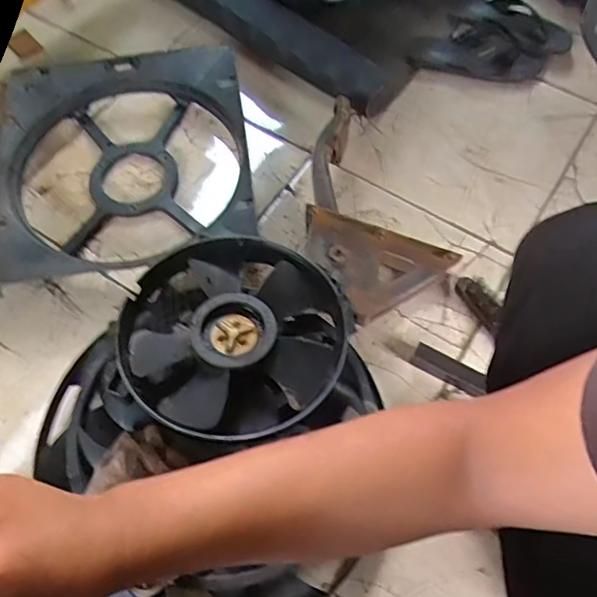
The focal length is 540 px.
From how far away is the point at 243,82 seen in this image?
112.5 centimetres

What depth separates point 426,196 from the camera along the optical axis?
3.102ft

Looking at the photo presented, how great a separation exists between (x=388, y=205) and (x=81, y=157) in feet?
1.78

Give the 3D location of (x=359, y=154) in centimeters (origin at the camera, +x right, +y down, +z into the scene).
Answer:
(10.9, -25.8, 97.6)

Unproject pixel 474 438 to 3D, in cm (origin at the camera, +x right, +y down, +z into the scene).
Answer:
(11.1, 8.8, 34.2)

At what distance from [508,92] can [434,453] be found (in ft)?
2.71

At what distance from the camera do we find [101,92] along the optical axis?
98.4 centimetres

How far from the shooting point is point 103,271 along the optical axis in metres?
0.86

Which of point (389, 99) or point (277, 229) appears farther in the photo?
point (389, 99)

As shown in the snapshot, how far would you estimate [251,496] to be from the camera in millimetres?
353

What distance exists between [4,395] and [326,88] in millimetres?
741

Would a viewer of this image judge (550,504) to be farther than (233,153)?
No

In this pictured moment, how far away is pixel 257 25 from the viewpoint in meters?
1.02

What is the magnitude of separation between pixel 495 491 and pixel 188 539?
0.639 feet

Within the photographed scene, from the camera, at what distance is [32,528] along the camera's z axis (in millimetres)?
302

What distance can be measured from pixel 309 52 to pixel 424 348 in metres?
0.57

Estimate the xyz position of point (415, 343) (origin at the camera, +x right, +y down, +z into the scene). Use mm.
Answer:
(179, 69, 829)

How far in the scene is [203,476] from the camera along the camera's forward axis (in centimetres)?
36.2

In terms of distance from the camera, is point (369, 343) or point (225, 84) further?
point (225, 84)

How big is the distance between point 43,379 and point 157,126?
0.49 metres

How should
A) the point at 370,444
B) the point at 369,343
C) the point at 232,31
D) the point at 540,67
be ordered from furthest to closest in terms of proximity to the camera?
the point at 232,31 > the point at 540,67 > the point at 369,343 > the point at 370,444

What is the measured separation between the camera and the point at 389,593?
2.224 feet

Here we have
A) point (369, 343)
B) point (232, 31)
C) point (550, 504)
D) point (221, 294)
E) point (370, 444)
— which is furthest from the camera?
point (232, 31)
